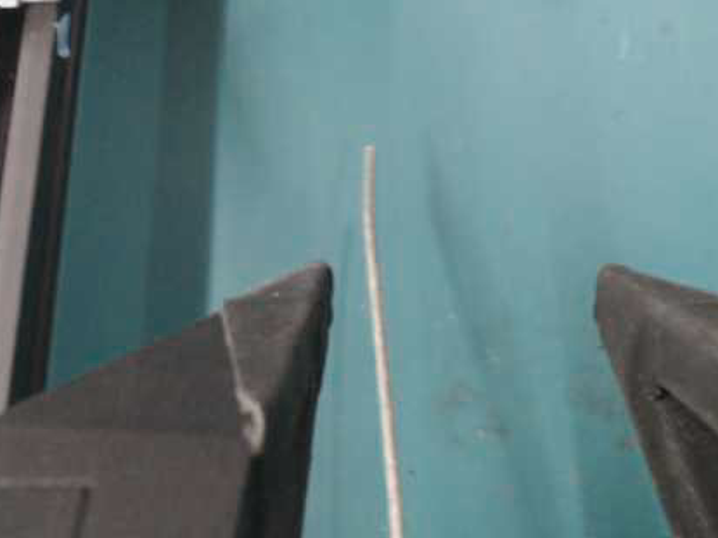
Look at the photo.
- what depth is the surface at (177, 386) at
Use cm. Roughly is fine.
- 9 centimetres
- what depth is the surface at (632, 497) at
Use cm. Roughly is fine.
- 22 centimetres
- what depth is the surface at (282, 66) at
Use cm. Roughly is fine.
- 26 centimetres
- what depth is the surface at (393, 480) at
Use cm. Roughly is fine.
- 23 centimetres
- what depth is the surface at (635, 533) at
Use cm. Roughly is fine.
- 22 centimetres
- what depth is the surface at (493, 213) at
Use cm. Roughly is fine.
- 25 centimetres
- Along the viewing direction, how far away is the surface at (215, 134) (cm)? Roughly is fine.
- 26 centimetres
